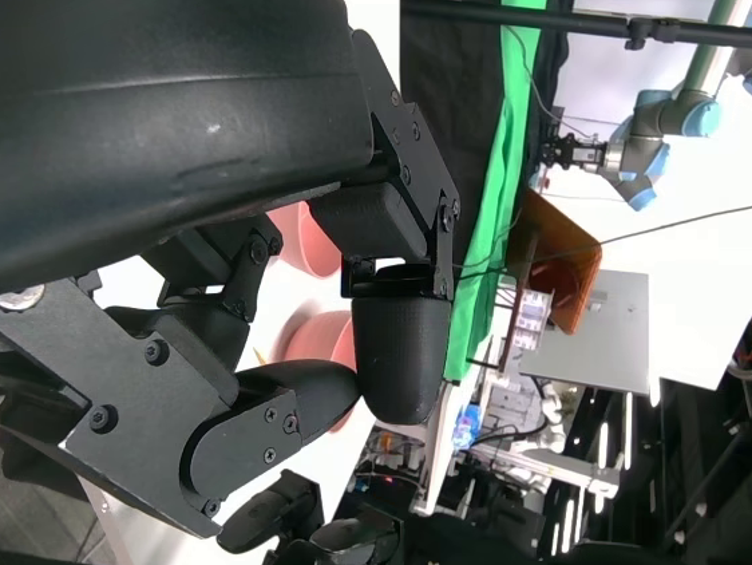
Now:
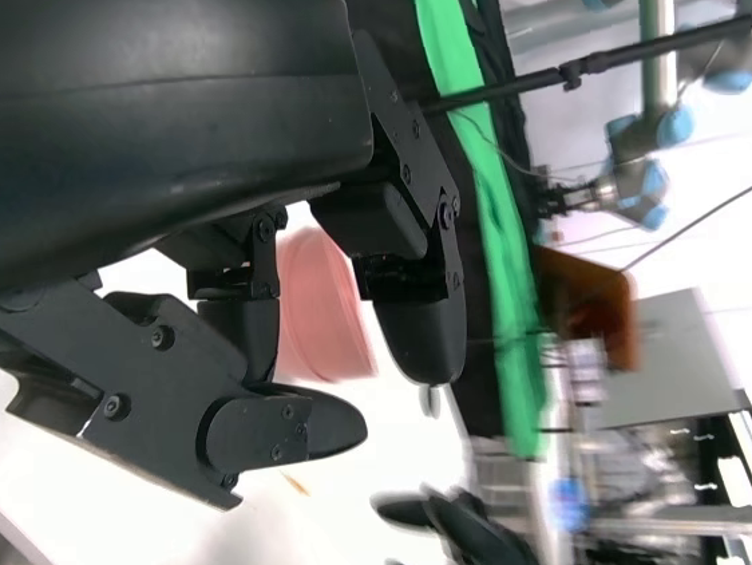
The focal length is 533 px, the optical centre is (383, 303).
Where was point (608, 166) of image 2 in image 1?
[621, 133]
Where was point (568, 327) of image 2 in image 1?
[529, 276]
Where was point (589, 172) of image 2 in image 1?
[602, 131]
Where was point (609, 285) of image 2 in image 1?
[582, 252]
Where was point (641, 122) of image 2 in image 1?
[674, 103]
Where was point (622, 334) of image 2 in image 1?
[577, 298]
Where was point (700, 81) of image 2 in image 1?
[740, 79]
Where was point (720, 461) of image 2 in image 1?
[602, 426]
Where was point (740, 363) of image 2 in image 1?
[656, 352]
